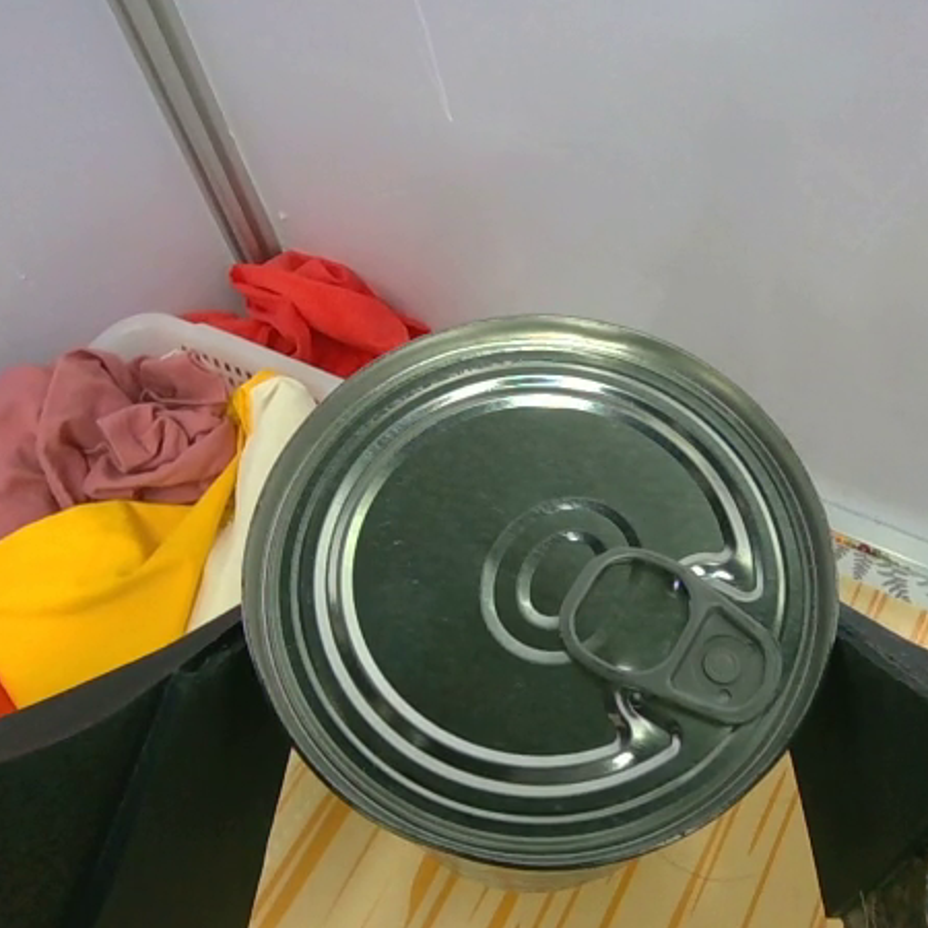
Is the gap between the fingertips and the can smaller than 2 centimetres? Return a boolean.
False
